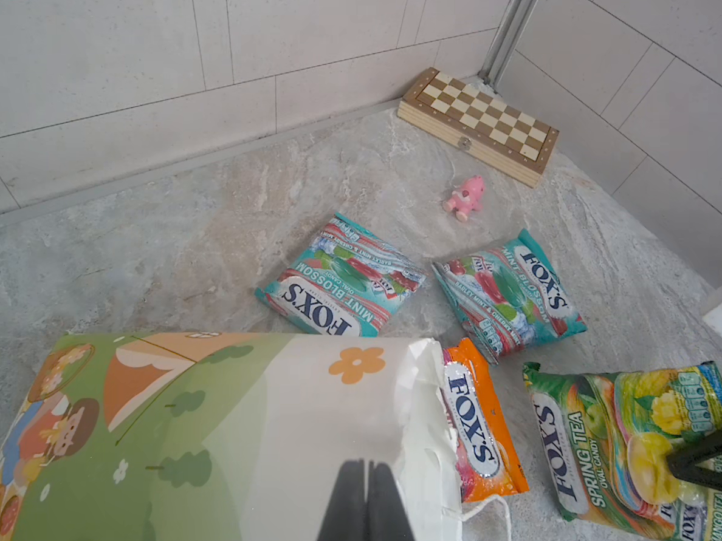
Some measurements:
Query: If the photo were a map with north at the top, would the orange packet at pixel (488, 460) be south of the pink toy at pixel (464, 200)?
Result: Yes
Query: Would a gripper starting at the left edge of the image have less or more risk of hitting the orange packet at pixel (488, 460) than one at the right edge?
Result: Less
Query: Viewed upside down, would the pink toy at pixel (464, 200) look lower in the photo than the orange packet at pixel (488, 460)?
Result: Yes
